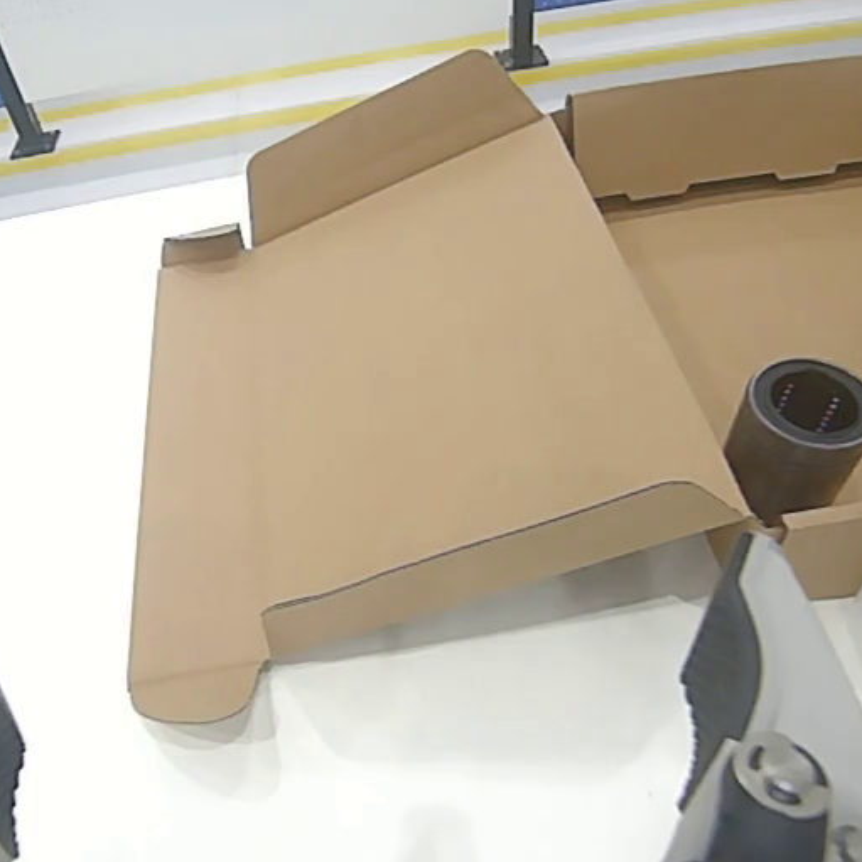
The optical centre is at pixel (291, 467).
### What is the position of the black cylinder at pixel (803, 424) in inches, measured from the camera along the axes x forward, y right, z down?
(13.4, 8.2, -1.1)

